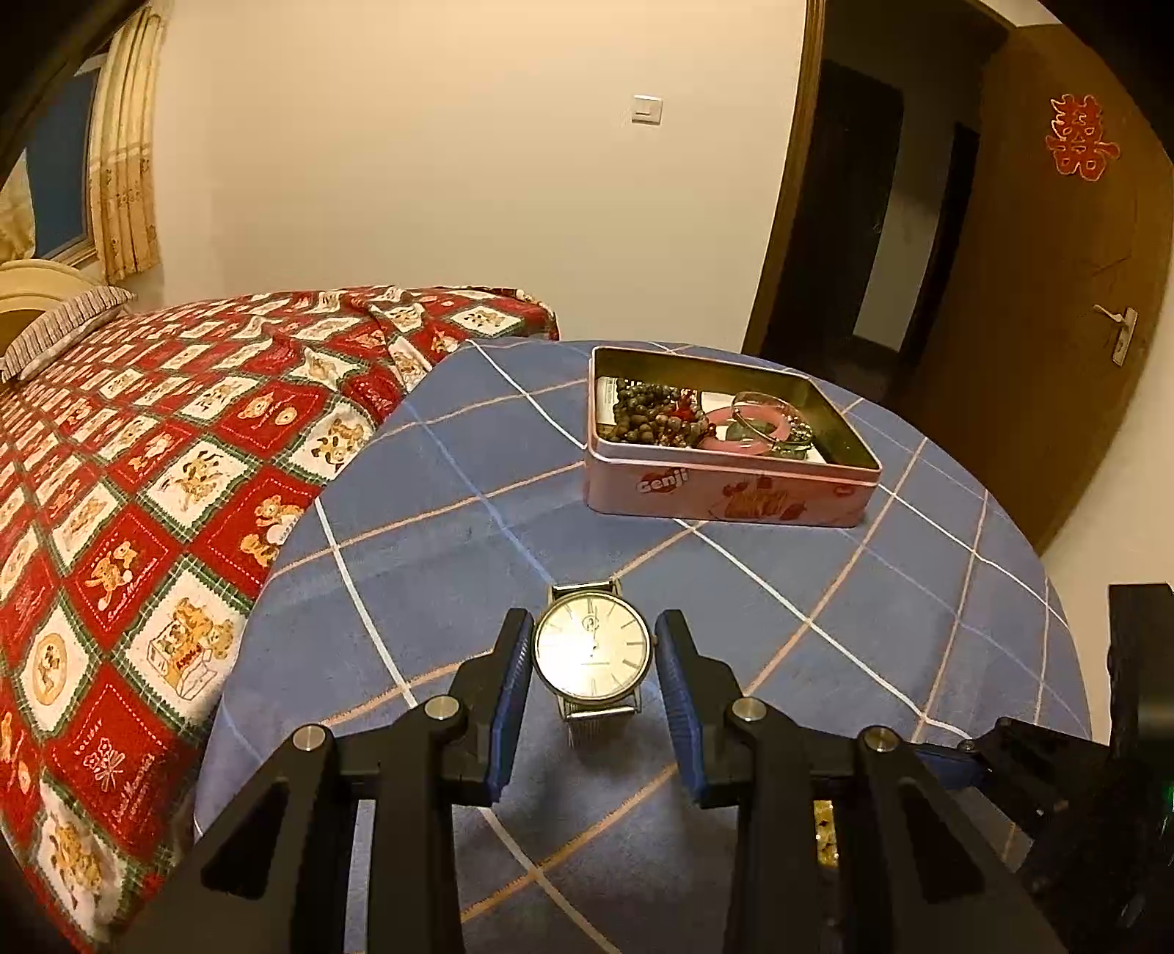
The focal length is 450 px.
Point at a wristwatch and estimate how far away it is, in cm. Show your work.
Location: (593, 643)
Opposite edges: (539, 676), (645, 625)
Span in pixels = sqrt((645 - 539)**2 + (676 - 625)**2) = 118 px
Real span ~ 3.0 cm
Depth = focal length * real span / span in pixels = 450 * 3.0 / 118 = 11.4 cm
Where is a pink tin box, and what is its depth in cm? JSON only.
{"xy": [829, 488], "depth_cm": 25.6}
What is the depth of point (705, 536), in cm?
25.9
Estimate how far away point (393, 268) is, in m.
1.369
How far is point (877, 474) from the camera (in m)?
0.251
